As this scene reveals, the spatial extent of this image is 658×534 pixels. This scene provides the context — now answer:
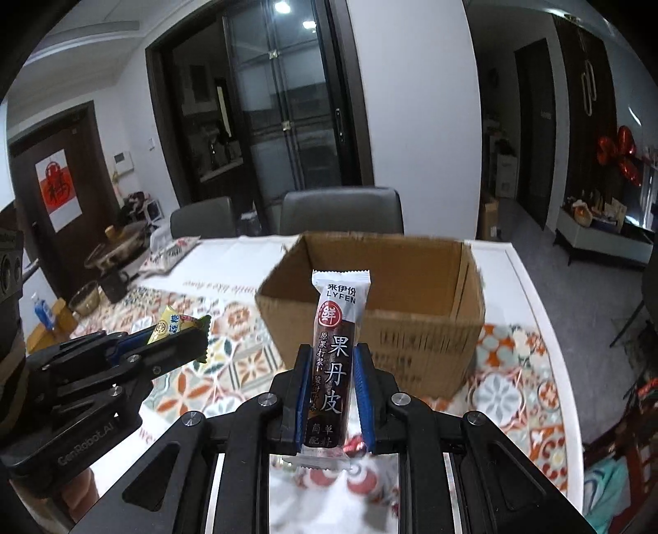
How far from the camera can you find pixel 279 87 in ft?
3.77

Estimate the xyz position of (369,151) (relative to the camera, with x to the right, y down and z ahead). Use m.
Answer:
(0.189, -0.686, 1.190)

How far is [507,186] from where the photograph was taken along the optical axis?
2.60 m

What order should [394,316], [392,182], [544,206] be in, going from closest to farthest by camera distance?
1. [394,316]
2. [392,182]
3. [544,206]

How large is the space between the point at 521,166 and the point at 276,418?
361.1cm

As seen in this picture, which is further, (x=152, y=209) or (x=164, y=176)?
(x=152, y=209)

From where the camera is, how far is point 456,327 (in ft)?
0.63

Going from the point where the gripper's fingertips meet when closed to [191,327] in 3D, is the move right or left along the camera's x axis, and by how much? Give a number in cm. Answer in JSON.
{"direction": "left", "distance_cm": 8.1}

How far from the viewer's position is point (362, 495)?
0.20 m

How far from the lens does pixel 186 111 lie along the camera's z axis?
5.750 feet

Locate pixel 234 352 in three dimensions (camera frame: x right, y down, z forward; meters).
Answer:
(-0.167, 0.118, 0.397)

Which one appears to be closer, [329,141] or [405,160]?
[405,160]

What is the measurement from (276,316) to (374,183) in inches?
47.90

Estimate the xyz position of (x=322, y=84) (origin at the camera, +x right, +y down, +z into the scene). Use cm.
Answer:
(-5.7, -110.3, 109.2)

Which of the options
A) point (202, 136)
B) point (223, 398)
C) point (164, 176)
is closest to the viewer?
point (223, 398)

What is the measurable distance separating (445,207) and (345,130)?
2.270 ft

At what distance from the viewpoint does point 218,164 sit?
266.1 cm

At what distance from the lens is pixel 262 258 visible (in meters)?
0.65

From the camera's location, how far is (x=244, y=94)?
3.952 feet

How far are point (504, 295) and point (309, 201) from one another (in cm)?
57.6

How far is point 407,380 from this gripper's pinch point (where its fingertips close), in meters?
0.18

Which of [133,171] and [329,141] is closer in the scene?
[329,141]

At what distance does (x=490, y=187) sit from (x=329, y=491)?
3712 millimetres

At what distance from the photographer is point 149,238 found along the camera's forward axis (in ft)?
2.64

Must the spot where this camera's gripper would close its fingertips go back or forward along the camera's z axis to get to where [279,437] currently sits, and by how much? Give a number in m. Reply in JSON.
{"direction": "back", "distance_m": 0.067}

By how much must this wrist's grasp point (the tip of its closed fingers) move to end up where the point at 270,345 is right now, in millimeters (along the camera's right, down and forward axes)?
(-104, 67, 272)

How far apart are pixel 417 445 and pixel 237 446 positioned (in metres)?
0.05
